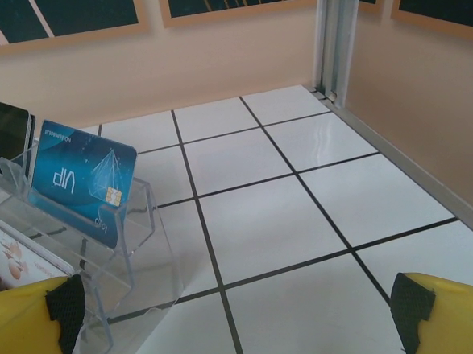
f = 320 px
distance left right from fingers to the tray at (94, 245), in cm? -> That's 7.4 cm left.
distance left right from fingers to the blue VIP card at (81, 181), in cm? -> That's 8.6 cm left.
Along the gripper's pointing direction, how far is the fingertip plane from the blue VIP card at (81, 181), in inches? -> 3.6 in in the pointing direction.
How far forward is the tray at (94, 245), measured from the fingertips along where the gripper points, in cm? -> 6.4 cm forward.
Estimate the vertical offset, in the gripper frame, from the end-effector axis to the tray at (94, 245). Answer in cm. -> It's 3.5 cm down.
